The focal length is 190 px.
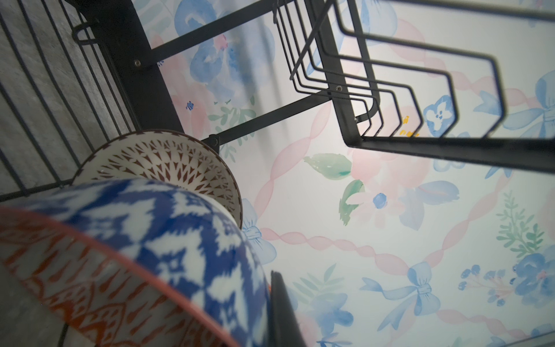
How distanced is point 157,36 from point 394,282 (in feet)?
2.049

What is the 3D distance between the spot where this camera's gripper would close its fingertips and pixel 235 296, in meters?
0.046

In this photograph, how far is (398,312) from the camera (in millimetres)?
451

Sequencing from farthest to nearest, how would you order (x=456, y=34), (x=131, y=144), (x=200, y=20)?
1. (x=456, y=34)
2. (x=200, y=20)
3. (x=131, y=144)

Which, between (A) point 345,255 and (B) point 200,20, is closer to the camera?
(B) point 200,20

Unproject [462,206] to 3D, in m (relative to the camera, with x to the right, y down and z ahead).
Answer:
(0.400, 0.062, 0.388)

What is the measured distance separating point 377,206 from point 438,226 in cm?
14.4

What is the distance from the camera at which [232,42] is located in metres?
0.290

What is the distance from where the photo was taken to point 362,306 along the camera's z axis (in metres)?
0.442

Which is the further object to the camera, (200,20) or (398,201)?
(398,201)

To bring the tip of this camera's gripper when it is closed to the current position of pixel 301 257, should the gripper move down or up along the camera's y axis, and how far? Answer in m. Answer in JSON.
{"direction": "down", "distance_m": 0.112}

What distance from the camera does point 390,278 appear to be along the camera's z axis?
1.397ft

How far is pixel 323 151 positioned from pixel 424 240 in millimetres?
291

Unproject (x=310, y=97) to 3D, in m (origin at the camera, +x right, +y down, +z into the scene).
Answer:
(0.050, -0.074, 0.202)

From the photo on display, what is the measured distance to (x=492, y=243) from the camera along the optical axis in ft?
1.355

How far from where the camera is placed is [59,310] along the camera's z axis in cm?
10.2

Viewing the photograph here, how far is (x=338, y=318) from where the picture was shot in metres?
0.447

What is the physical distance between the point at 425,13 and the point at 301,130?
0.806ft

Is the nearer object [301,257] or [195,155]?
[195,155]

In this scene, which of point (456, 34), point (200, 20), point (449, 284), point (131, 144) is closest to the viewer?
point (131, 144)

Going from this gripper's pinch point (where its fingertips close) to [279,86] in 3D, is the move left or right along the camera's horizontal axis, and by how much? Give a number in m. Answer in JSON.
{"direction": "right", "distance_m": 0.028}

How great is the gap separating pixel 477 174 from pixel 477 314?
13.35 inches

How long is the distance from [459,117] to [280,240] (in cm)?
38.2

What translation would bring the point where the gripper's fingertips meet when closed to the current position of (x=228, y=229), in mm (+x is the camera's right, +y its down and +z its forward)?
(-11, -32, -27)

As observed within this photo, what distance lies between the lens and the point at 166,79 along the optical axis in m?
0.297

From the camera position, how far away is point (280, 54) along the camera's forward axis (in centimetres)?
29.8

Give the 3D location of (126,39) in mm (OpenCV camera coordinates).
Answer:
(-141, -130, 201)
